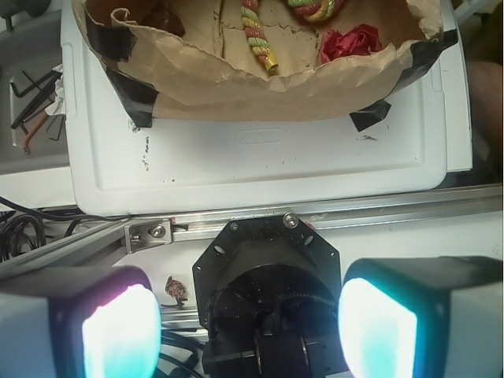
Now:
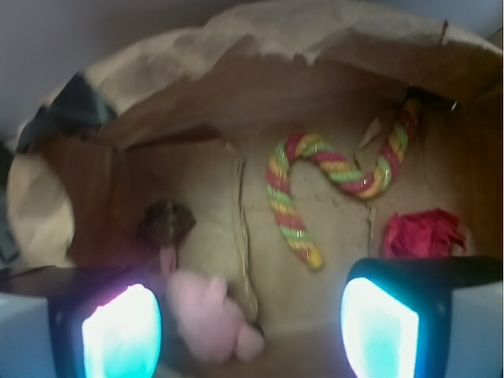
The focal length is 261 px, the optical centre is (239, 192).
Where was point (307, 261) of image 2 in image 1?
[265, 63]
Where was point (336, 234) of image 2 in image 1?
[290, 52]
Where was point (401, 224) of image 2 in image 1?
[336, 36]
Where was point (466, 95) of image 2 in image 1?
out of view
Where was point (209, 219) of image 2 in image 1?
[194, 29]
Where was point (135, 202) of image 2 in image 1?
[139, 11]
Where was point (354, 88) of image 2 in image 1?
out of view
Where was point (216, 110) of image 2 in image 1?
out of view
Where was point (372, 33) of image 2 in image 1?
out of view
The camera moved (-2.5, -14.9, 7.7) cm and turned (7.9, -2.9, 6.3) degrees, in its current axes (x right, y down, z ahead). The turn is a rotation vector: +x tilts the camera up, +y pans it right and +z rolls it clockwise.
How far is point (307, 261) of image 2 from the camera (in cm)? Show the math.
In image 1: (265, 63)
Lens distortion: small
With the camera's turn undone = (265, 63) rotated by (-7.9, 2.9, -6.3) degrees = (265, 102)
Shift in y = 102 - 261 = -159 px
Pixels from centre = 102 - 192 = -90 px
Depth = (focal length * move down - pixels from centre * move ahead) / shift = (261 * (-14.9) - (-90) * 7.7) / (-159) = (-3888.9 - (-693)) / (-159) = -3195.9 / (-159) = 20.1 cm
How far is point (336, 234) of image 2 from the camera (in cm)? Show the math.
In image 1: (290, 52)
Lens distortion: small
With the camera's turn undone = (290, 52) rotated by (-7.9, 2.9, -6.3) degrees = (287, 89)
Shift in y = 89 - 234 = -145 px
Pixels from centre = 89 - 192 = -103 px
Depth = (focal length * move down - pixels from centre * move ahead) / shift = (261 * (-14.9) - (-103) * 7.7) / (-145) = (-3888.9 - (-793.1)) / (-145) = -3095.8 / (-145) = 21.4 cm
